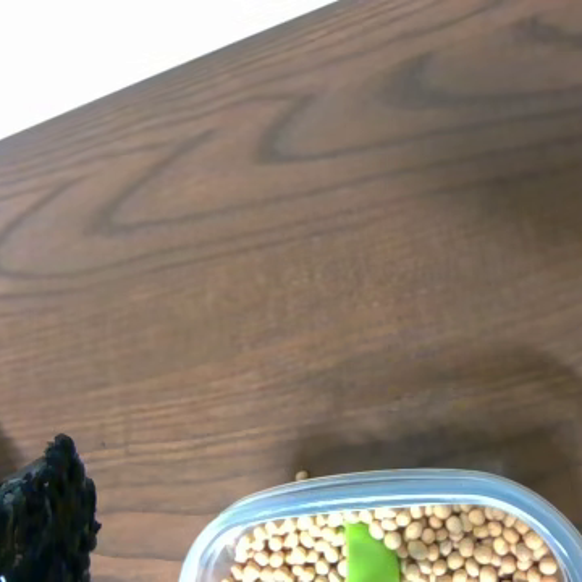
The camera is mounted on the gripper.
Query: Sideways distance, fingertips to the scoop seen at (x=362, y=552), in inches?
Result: Right by 0.5 inches.
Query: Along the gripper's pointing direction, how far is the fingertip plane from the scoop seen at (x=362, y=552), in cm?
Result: 8.0 centimetres.
